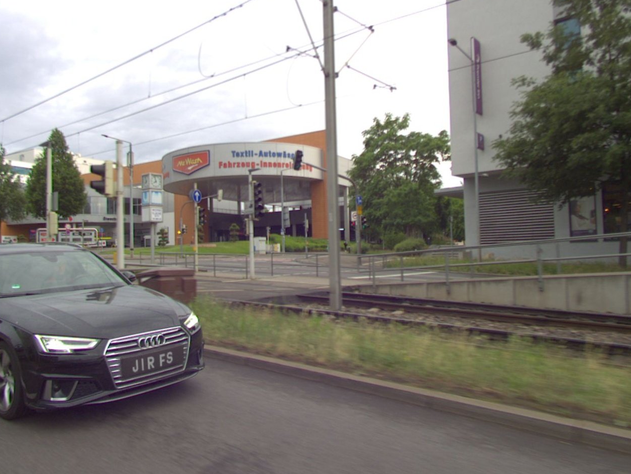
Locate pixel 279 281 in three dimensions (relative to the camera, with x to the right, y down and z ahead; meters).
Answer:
(-1.33, 1.54, 18.07)

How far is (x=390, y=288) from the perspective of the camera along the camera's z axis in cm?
1554

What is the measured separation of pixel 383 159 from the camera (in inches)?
2079

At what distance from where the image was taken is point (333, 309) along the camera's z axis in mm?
11870

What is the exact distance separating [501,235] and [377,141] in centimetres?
2061

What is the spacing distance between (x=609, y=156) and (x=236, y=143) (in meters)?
58.6

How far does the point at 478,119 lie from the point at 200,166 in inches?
1943

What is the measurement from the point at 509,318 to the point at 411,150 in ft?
137

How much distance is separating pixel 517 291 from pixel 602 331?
12.8 ft

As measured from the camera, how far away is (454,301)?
42.0 feet

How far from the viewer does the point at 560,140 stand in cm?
2260

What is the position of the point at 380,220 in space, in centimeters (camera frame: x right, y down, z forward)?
(659, -169, 5277)

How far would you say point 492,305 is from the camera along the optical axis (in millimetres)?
12242

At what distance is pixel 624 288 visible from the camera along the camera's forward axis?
1187 centimetres

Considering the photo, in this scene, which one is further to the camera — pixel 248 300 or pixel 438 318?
pixel 248 300

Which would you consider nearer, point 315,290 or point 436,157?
point 315,290

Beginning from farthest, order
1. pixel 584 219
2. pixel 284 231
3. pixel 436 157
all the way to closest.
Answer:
1. pixel 284 231
2. pixel 436 157
3. pixel 584 219

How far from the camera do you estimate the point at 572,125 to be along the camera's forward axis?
22.1 metres

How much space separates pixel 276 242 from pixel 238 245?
272 inches

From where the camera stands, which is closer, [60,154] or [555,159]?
[555,159]

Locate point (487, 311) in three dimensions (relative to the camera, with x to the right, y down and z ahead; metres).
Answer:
(3.99, 1.69, 12.14)

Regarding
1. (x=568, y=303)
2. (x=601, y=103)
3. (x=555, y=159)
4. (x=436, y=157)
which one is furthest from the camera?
(x=436, y=157)

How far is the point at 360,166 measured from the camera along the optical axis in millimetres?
51118
